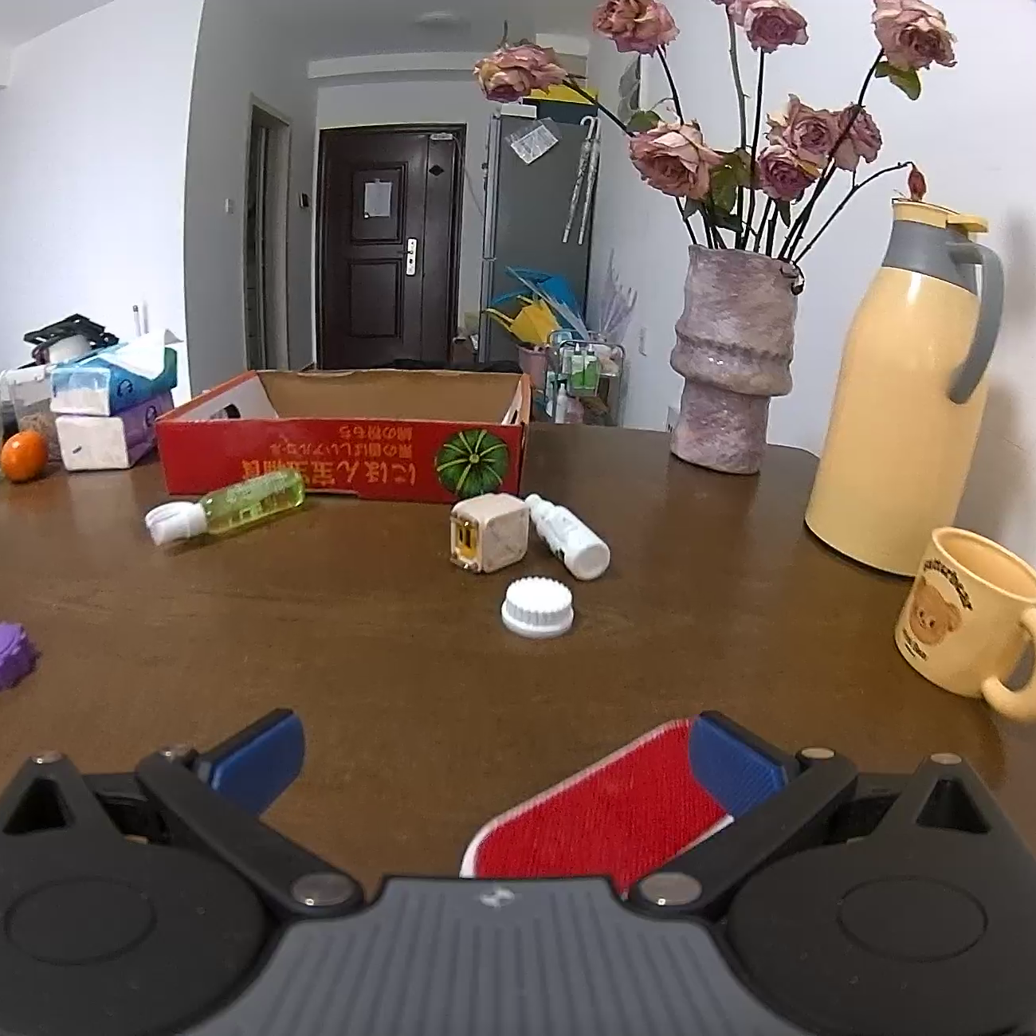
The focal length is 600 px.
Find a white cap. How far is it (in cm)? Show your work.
Location: (539, 606)
Endpoints: (501, 608), (572, 608)
Apparent size = 572 - 501 = 71 px
Real size ≈ 4.1 cm
Distance = focal length · real size / apparent size = 600 · 4.1 / 71 = 34.6 cm
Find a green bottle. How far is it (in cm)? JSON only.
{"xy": [242, 503], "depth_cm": 42.7}
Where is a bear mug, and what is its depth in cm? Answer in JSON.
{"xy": [975, 622], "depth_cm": 27.2}
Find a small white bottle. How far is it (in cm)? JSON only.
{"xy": [569, 536], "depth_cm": 39.5}
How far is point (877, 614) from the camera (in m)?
0.375
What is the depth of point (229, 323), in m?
2.991
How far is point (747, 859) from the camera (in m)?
0.061
